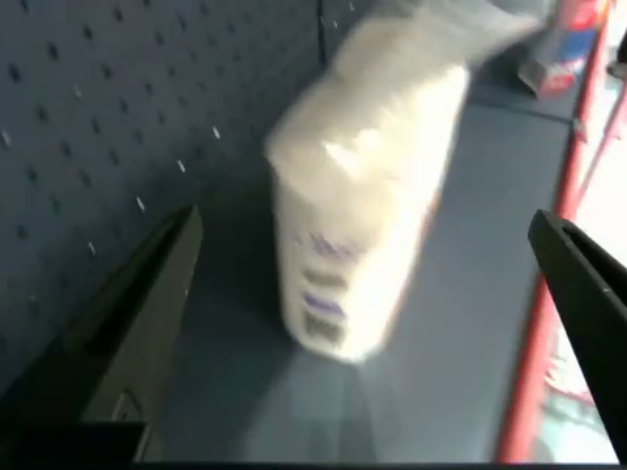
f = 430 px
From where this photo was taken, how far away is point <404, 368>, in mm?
278 millimeters
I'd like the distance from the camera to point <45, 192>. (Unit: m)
0.29 meters
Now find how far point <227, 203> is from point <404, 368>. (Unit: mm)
214 millimeters
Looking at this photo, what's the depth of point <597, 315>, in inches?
3 inches
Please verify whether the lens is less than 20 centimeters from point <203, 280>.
No
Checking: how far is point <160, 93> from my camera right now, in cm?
35 centimeters
